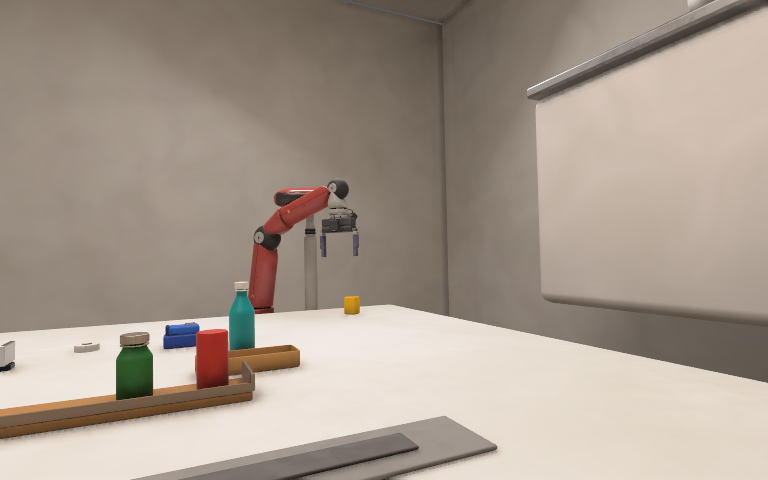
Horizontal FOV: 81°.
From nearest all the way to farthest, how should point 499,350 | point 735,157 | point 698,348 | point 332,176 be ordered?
point 499,350, point 735,157, point 698,348, point 332,176

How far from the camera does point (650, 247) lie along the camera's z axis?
1.24m

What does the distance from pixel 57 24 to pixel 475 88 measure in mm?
2413

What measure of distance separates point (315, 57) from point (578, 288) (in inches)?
90.10

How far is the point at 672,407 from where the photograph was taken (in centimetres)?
52.0

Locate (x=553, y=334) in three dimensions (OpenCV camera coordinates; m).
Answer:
(0.905, 0.505, 2.396)

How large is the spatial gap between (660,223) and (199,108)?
7.957 ft

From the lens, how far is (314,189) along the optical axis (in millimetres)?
1703

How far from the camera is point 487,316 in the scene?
113.97 inches

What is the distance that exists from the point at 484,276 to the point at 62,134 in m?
2.53

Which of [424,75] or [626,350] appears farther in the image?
[424,75]

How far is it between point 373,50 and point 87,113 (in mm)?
1800

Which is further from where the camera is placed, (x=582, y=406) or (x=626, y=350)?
(x=626, y=350)

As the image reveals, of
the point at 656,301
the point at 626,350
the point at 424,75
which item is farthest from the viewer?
the point at 424,75

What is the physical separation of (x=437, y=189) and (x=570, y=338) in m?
1.46

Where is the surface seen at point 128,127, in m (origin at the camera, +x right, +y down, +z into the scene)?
(-1.406, -0.619, 2.469)

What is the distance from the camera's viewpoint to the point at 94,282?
2.37 metres

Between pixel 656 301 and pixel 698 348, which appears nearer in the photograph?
pixel 656 301

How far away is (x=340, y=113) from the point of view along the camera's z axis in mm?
3008

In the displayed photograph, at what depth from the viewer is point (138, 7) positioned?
251.3 cm

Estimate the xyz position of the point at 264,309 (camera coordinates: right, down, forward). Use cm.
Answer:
(-44.2, 25.7, 165.8)

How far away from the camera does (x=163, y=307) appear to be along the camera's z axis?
250.9 centimetres

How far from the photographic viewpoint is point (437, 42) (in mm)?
3364
